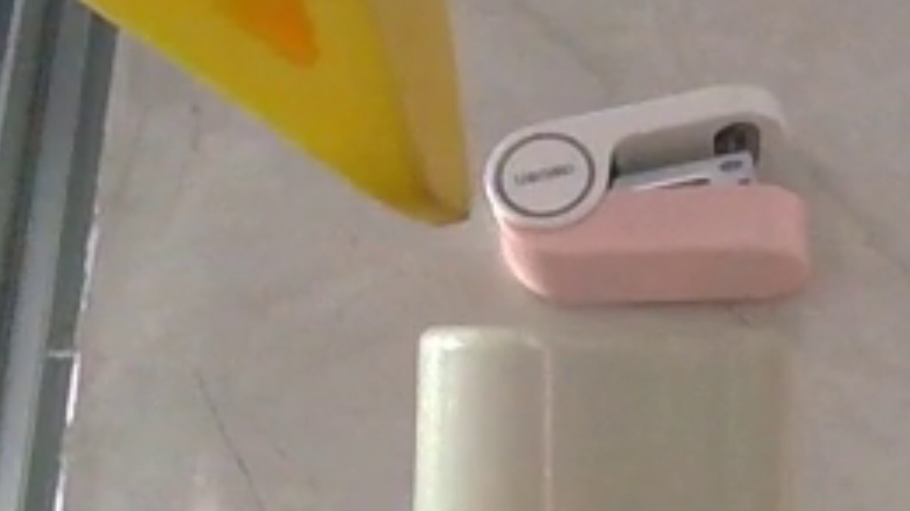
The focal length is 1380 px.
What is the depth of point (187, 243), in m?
0.326
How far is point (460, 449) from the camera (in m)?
0.080
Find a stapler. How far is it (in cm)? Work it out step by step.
Location: (603, 225)
Opposite edges: (501, 243), (778, 185)
Apparent span = sqrt((778 - 501)^2 + (243 - 185)^2) = 283 px
Actual span ≈ 5.9 cm
Distance from the camera = focal length * actual span / apparent span = 1380 * 5.9 / 283 = 28.8 cm
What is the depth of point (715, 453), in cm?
7.8
